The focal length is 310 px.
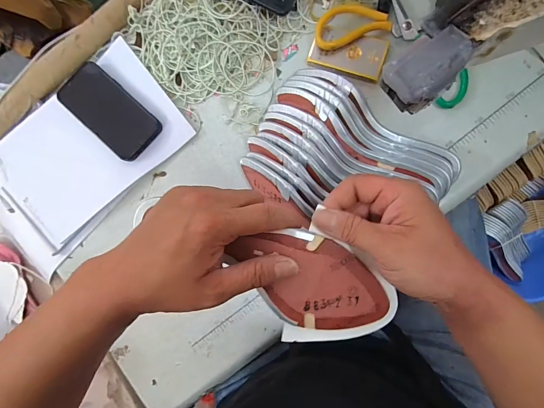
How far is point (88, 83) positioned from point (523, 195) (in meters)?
1.13

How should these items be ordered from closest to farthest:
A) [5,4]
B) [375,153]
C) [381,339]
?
[375,153] < [381,339] < [5,4]

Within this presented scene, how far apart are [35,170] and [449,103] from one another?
23.49 inches

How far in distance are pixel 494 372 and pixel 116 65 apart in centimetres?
58.3

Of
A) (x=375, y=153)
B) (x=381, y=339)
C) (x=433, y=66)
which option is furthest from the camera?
(x=381, y=339)

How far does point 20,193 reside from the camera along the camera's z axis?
505 millimetres

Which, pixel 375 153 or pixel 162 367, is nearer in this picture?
pixel 375 153

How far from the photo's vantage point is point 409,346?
408 mm

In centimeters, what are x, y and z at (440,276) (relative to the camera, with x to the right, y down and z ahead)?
(12.0, 5.2, 20.4)

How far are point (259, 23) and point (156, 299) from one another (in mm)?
379

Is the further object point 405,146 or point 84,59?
point 84,59

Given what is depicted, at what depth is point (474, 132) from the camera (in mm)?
373

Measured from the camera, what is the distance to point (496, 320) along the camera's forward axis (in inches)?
8.00

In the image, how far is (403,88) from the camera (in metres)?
0.23

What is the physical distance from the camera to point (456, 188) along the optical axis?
38.3 centimetres

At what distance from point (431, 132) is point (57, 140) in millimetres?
526

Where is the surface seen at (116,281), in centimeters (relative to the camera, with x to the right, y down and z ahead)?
(-11.0, 5.6, 23.4)

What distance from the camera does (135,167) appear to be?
0.46 m

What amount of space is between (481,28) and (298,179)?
218 mm

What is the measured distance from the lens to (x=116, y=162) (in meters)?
0.46

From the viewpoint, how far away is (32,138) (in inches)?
19.59

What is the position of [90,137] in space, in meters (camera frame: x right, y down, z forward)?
(-0.249, -0.094, 0.462)
